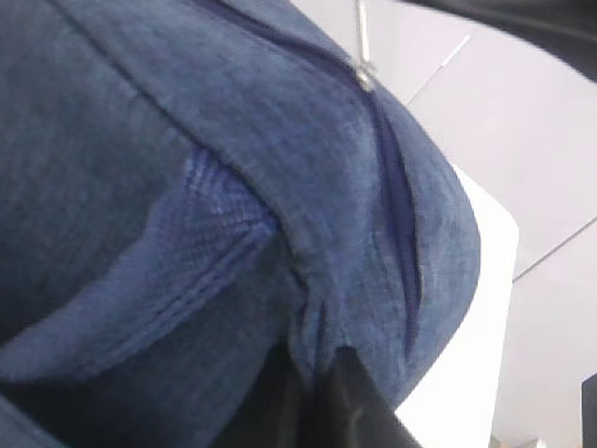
1. Where along the depth axis is the spot at pixel x=479, y=366, counting from the camera?
49.9cm.
2. From this vantage point, how far off is the spot at pixel x=304, y=365?
10.5cm.
3. Is the spot at pixel x=556, y=222 farther from the camera than the spot at pixel x=463, y=343, or is it the other way around?
The spot at pixel x=556, y=222.
4. From where this photo was taken, how far away is the spot at pixel x=493, y=80?
94.4cm.
5. Would you say the spot at pixel x=502, y=223 lies more than 31cm from where the camera is?
Yep.
6. distance camera the spot at pixel x=304, y=408
9.8cm.
